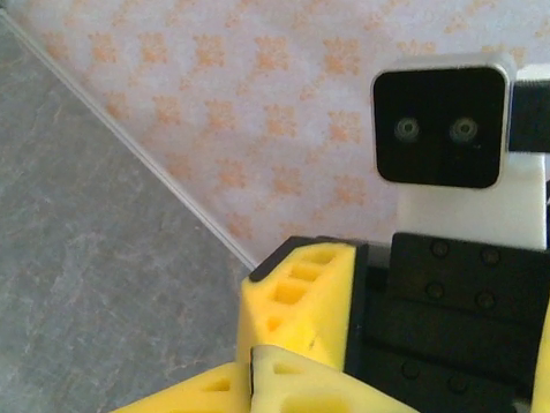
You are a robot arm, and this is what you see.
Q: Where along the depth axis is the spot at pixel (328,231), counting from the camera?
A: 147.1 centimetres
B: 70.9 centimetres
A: B
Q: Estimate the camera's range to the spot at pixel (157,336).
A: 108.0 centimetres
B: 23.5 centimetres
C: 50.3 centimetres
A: C
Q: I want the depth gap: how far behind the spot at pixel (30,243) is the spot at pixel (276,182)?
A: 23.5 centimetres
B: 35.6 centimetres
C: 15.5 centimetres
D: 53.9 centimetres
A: A
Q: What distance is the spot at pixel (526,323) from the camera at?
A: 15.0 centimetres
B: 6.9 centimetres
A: A
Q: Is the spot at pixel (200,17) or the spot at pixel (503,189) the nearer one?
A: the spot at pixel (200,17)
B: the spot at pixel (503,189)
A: B
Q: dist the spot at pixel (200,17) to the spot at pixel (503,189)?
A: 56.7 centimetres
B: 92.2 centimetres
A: A
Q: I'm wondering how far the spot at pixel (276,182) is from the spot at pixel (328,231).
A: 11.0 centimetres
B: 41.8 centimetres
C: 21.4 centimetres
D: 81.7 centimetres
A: A
